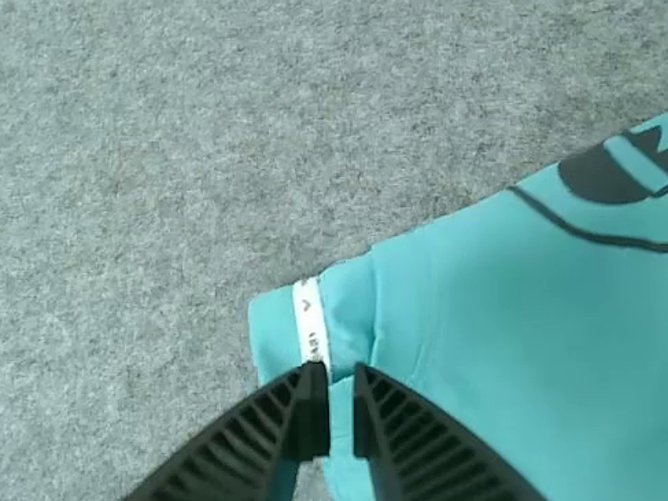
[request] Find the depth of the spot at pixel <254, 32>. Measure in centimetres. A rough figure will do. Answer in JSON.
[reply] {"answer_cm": 31}
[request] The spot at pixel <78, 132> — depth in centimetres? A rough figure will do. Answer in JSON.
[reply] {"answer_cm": 33}
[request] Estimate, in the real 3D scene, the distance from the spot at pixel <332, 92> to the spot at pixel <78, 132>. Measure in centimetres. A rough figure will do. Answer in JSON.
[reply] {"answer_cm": 13}
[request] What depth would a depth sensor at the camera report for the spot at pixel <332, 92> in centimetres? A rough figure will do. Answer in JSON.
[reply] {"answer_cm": 29}
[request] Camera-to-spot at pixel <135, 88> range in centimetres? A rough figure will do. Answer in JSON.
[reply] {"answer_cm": 33}
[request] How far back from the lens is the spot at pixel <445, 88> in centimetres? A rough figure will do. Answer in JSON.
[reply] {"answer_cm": 28}
